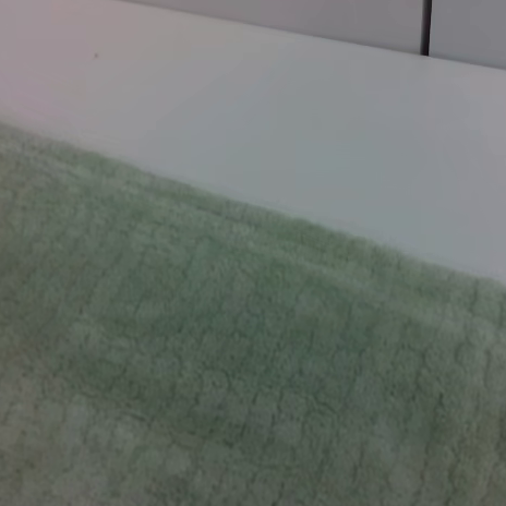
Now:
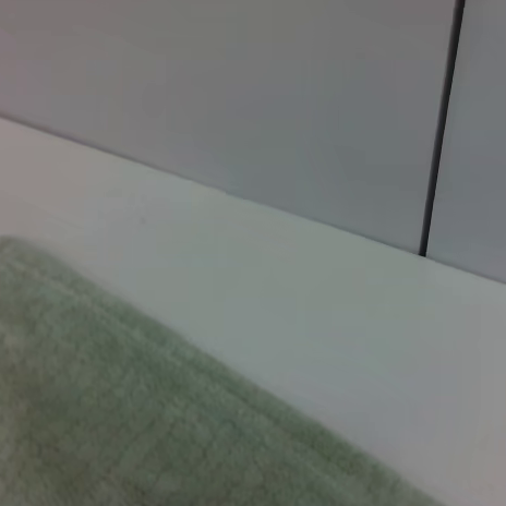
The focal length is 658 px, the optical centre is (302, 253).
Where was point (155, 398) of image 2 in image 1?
[116, 229]
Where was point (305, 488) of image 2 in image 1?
[303, 284]
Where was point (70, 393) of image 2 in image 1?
[18, 242]
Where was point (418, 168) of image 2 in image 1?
out of view
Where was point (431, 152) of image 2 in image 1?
out of view
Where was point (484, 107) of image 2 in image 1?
out of view
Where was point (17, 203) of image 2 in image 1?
out of view
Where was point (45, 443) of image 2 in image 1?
[1, 297]
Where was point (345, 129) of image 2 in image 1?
out of view
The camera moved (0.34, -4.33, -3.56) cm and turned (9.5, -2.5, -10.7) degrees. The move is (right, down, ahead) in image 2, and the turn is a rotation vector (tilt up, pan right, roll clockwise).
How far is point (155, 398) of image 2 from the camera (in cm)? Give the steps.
Match in image 1: (116, 229)
Lens distortion: small
Corrected for the turn = (116, 229) rotated by (-9.5, 2.5, 10.7) degrees = (143, 306)
Shift in y = 306 − 398 = -92 px
Pixels from centre = 306 − 253 = 53 px
Depth = (focal length × move down − pixels from centre × move ahead) ÷ shift = (658 × (-4.33) − 53 × (-3.56)) ÷ (-92) = (-2849.14 − (-188.68)) ÷ (-92) = -2660.46 ÷ (-92) = 28.9 cm
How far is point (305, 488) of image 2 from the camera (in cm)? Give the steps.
Match in image 1: (303, 284)
Lens distortion: small
Corrected for the turn = (303, 284) rotated by (-9.5, 2.5, 10.7) degrees = (316, 397)
Shift in y = 397 − 488 = -91 px
Pixels from centre = 397 − 253 = 144 px
Depth = (focal length × move down − pixels from centre × move ahead) ÷ shift = (658 × (-4.33) − 144 × (-3.56)) ÷ (-91) = (-2849.14 − (-512.64)) ÷ (-91) = -2336.5 ÷ (-91) = 25.7 cm
